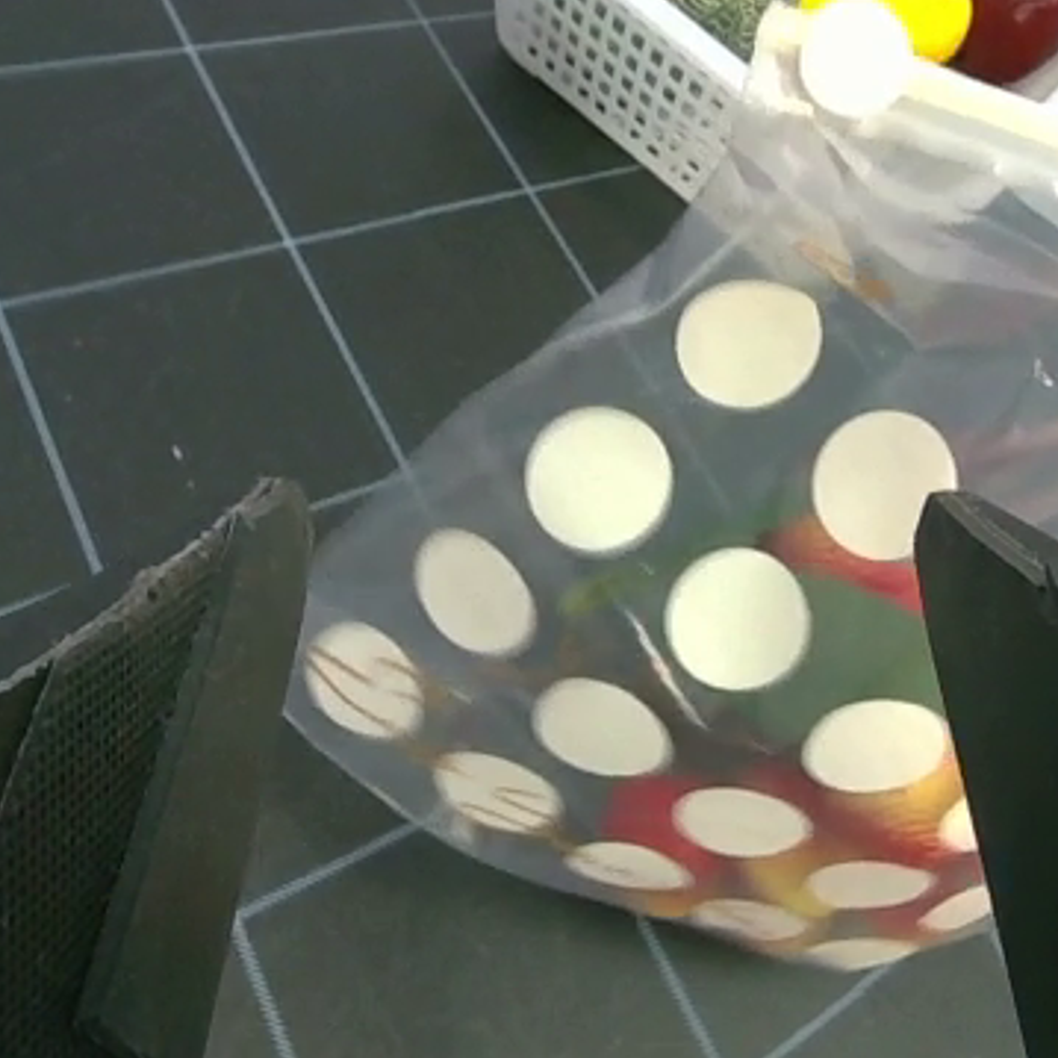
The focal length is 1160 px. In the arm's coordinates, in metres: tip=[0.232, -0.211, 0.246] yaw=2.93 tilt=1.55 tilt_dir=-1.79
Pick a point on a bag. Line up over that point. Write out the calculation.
Bag: pixel (614, 646)
Where the gripper would land: (353, 932)
Offset right in the image ≈ 0.030 m
Offset up in the image ≈ 0.028 m
Image right, in the arm's axes = (cos(yaw), sin(yaw)) = (cos(2.93), sin(2.93)) = (-0.978, 0.210)
Image up, in the arm's axes = (-sin(yaw), cos(yaw)) = (-0.210, -0.978)
Move = offset right × image right + offset up × image up = 0.030 × (-0.978, 0.210) + 0.028 × (-0.210, -0.978) = (-0.035, -0.021) m
Target = tip + move = (0.232, -0.211) + (-0.035, -0.021) = (0.197, -0.232) m
Distance to move = √((-0.035)² + (-0.021)²) = 0.041 m
Already lined up (within 0.02 m)? 0.041 ≥ 0.02, so no
